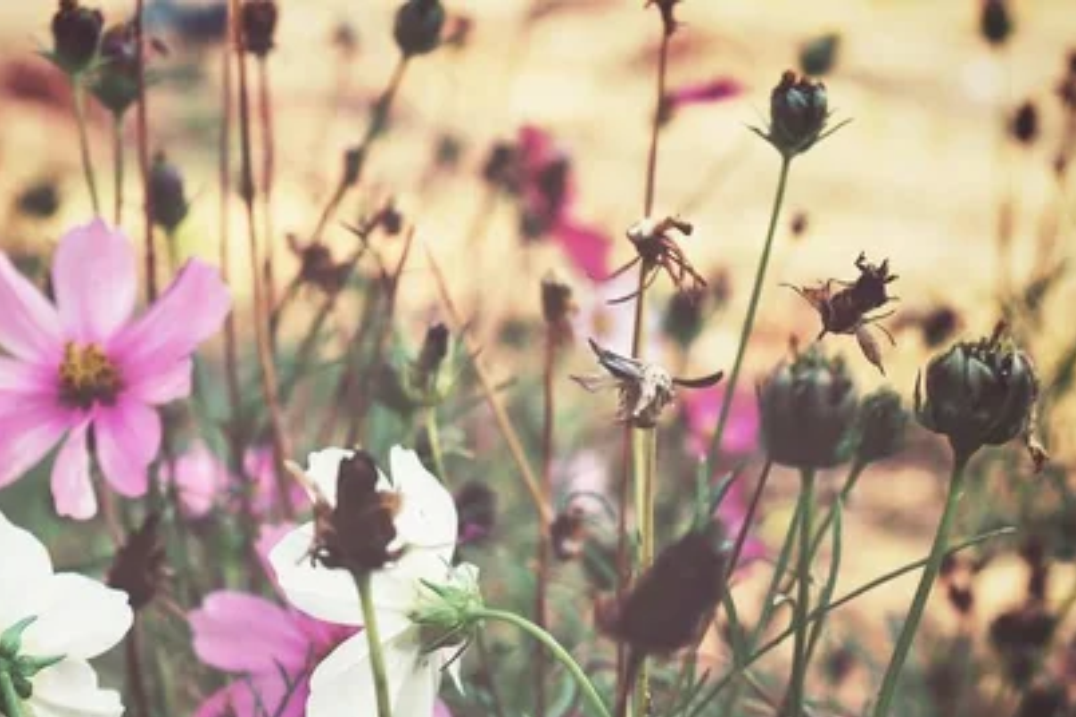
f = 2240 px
Can I get the width of the green seed pod @ (809, 410)?
[A] 0.032 meters [B] 0.017 meters
Answer: [B] 0.017 meters
Tell me the distance from the viewpoint to the pink cosmos flower @ (76, 365).
[A] 0.494 meters [B] 0.935 meters [C] 0.261 meters [D] 0.138 meters
Answer: [A] 0.494 meters
